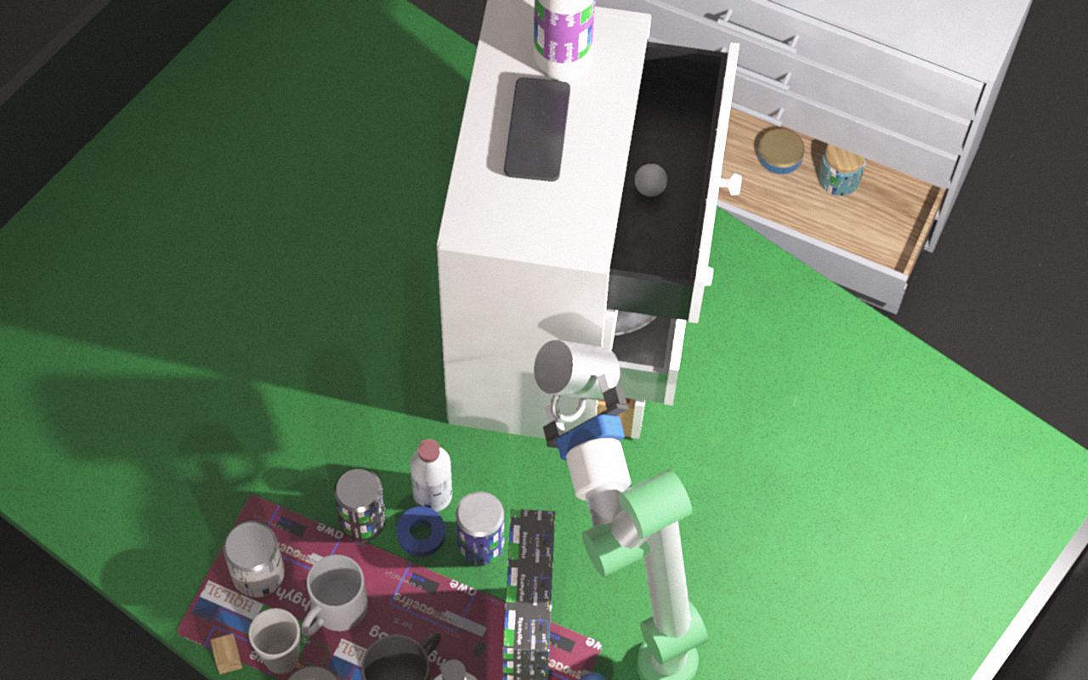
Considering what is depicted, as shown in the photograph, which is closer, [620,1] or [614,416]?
[614,416]

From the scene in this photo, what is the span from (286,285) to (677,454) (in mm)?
640

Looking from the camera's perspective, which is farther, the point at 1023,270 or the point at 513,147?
the point at 1023,270

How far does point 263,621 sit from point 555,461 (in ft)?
1.615

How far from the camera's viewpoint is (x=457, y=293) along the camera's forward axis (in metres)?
2.849

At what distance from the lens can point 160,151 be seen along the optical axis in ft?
11.226

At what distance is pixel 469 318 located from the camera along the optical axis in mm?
2907

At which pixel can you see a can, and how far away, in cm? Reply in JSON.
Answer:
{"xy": [359, 504], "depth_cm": 303.4}

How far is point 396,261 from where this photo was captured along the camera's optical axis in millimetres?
3343

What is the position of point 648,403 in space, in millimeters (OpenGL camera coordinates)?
(153, -93, -3245)

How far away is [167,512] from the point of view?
10.360ft

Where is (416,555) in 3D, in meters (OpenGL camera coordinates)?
(-0.180, -0.304, -3.130)

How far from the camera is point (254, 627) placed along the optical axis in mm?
2982

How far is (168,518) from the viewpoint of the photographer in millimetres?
3154

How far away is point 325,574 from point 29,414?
1.695 feet

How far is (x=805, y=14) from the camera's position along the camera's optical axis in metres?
3.879

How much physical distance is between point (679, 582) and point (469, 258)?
494 mm

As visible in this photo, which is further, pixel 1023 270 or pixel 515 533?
pixel 1023 270
